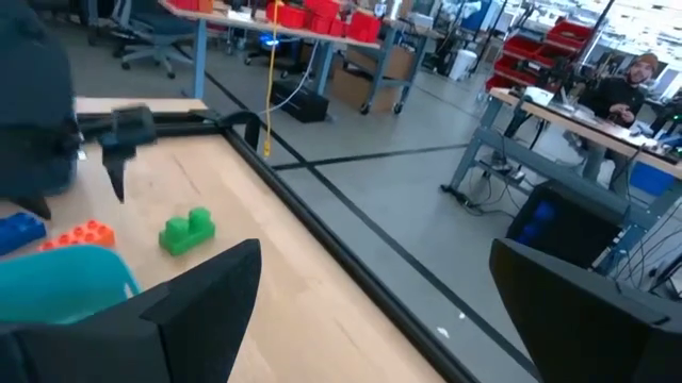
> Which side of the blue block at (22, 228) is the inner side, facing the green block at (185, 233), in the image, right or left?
right
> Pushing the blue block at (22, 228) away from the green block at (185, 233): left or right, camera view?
left
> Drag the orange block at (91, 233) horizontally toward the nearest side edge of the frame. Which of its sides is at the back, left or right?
right
